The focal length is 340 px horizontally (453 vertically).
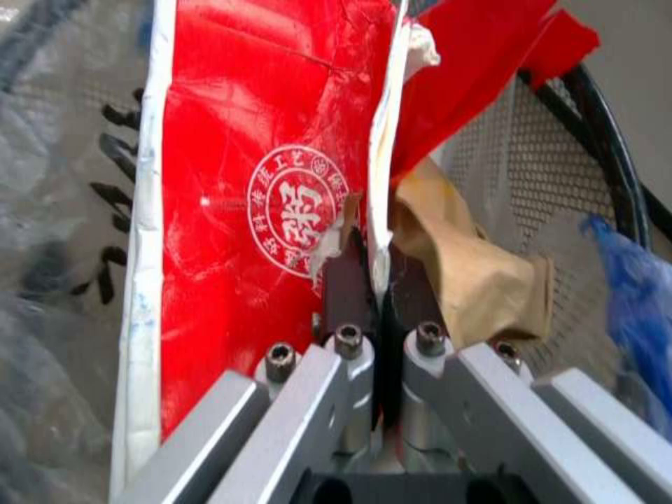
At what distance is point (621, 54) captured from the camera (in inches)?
47.07

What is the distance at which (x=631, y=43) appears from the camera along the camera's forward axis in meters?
1.17

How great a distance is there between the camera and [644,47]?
114.6 cm

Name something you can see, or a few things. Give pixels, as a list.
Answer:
- blue scrap [631, 351]
- brown paper [475, 281]

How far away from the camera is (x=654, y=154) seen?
3.721 ft

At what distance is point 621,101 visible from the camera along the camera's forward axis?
119.9 centimetres
